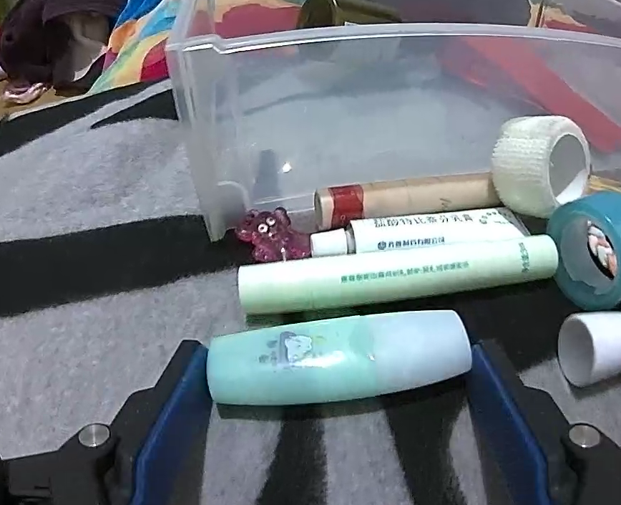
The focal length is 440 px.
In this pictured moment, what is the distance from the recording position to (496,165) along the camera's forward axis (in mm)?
148

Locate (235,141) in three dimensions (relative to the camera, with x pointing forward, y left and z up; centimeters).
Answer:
(13.7, 2.4, 3.5)

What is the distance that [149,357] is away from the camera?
12.8 centimetres

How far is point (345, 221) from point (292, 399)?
0.07 meters

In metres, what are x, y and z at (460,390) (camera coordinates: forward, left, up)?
(0.116, -0.042, -0.040)

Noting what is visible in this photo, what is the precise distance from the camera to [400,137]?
0.15 m

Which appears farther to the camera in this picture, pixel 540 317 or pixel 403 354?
pixel 540 317

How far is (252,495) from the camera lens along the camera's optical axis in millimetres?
99

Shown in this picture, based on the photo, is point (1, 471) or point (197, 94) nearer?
point (1, 471)

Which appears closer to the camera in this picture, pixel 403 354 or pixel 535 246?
pixel 403 354

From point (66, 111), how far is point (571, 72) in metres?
0.29

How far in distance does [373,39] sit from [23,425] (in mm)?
160

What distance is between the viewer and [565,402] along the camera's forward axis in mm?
109

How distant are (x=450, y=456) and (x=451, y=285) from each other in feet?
0.17

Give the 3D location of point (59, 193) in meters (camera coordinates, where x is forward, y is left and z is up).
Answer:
(0.179, 0.117, 0.026)

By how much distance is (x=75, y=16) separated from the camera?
2.293ft

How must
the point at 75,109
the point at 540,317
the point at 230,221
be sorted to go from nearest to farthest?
the point at 540,317 < the point at 230,221 < the point at 75,109

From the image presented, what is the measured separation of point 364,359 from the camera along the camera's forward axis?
109 millimetres

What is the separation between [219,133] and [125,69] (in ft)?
1.26

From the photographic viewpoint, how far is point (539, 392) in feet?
0.27

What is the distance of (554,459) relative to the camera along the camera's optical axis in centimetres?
6.4

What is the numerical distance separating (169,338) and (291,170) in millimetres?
70

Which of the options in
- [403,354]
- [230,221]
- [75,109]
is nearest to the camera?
[403,354]
